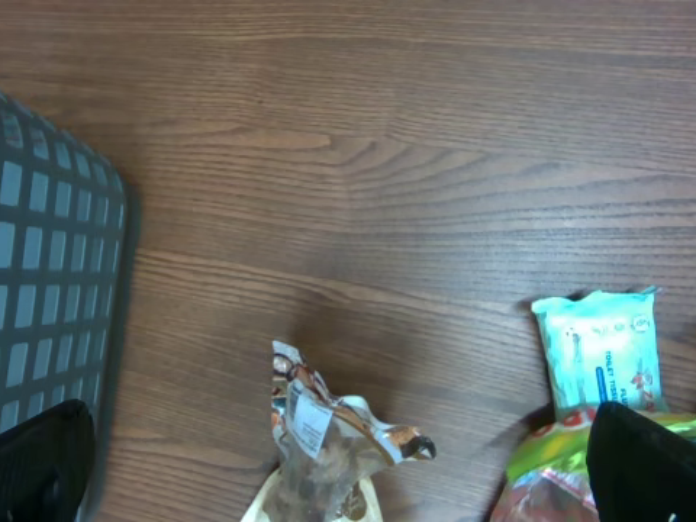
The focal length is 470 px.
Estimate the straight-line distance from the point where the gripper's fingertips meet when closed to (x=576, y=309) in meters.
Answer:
0.289

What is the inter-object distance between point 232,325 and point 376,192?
6.62 inches

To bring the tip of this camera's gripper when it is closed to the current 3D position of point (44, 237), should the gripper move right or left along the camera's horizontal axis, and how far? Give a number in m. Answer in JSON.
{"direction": "left", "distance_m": 0.186}

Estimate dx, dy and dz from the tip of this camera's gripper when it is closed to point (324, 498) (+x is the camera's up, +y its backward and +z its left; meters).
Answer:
(-0.129, -0.226, 0.013)

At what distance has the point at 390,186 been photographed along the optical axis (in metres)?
0.393

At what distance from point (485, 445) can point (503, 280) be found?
130mm

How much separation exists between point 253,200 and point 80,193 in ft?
0.448

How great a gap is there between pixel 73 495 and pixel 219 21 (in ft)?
1.434

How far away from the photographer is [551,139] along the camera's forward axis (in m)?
0.376

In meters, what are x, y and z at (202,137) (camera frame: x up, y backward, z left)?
(0.112, -0.421, 0.131)

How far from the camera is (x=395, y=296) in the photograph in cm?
38.7

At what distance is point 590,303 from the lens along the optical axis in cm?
33.4

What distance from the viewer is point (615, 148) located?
0.368 meters

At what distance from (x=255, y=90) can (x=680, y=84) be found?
0.341 m

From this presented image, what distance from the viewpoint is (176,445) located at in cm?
40.8

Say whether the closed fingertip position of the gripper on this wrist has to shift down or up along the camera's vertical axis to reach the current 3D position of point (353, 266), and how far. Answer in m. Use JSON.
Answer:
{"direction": "up", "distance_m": 0.030}

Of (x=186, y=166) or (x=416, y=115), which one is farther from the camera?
(x=186, y=166)

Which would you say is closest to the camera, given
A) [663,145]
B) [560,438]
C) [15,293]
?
[15,293]

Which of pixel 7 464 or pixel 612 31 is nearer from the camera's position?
pixel 7 464

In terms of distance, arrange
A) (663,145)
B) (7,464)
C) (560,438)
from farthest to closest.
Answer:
(663,145), (560,438), (7,464)

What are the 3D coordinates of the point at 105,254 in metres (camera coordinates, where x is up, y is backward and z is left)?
(0.005, -0.358, 0.188)

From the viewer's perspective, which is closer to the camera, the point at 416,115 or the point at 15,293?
the point at 15,293

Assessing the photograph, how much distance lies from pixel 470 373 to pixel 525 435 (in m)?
0.062

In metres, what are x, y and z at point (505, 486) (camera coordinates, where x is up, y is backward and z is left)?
(-0.168, -0.352, -0.117)

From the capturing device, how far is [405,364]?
0.382 metres

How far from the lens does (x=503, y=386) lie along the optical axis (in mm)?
370

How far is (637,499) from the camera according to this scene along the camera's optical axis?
79 mm
